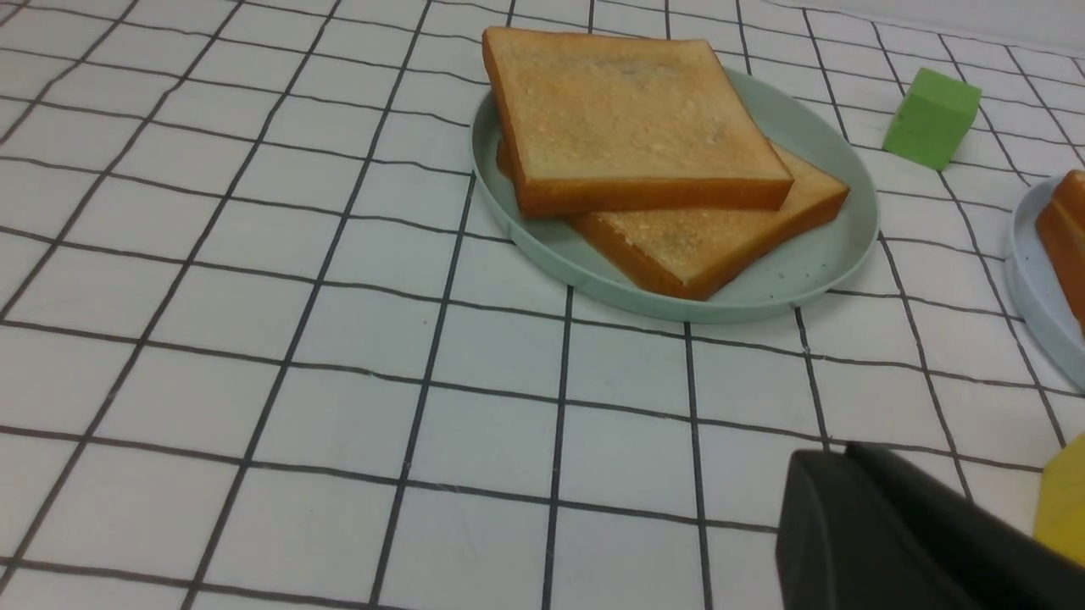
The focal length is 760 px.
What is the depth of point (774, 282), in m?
0.327
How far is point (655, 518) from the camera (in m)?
0.245
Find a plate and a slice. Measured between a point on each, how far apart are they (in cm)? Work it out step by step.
Plate: at (1034, 286), depth ~ 34.8 cm
Slice: at (631, 130), depth ~ 32.8 cm
Offset across the image ~ 19.6 cm
Depth offset = 34.8 - 32.8 = 2.0 cm
Straight-line distance = sqrt(offset across the image**2 + depth offset**2) = sqrt(19.6**2 + 2.0**2) = 19.7 cm
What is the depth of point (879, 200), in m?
0.382
